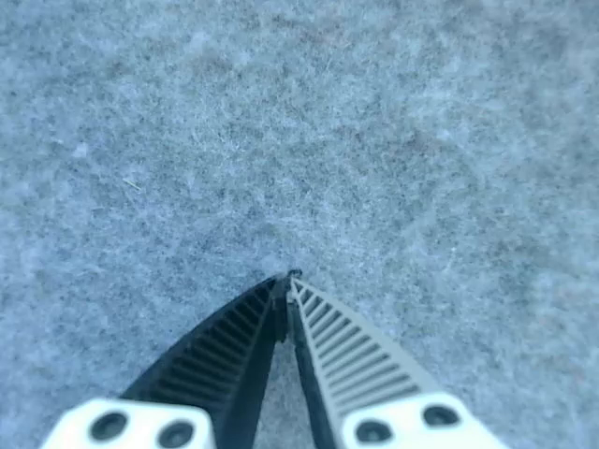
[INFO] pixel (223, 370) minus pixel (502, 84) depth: -1.3in
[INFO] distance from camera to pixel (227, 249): 5.1in
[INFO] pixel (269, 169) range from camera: 5.1in
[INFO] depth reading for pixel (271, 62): 5.1in
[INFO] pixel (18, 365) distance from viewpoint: 5.3in
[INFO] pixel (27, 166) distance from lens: 5.3in
